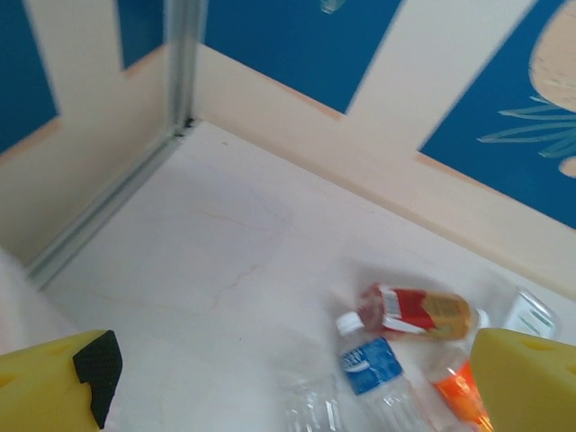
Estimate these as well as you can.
Input: Depth estimate for the table at pixel x=225, y=252, please. I need it in m. A rough figure will do.
Output: 0.49 metres.
Input: Find the distance between the blue-label bottle at pixel x=369, y=364 and the camera. I need it in m. A rough figure will do.
Output: It's about 0.39 metres away.
Input: Depth estimate for the spot at x=46, y=119, please. I need it in m. A rough figure will do.
Output: Depth: 0.37 metres.
Input: Between the spot at x=393, y=186 and the spot at x=412, y=380, which is further from where the shot was taken?
Output: My answer is the spot at x=393, y=186.
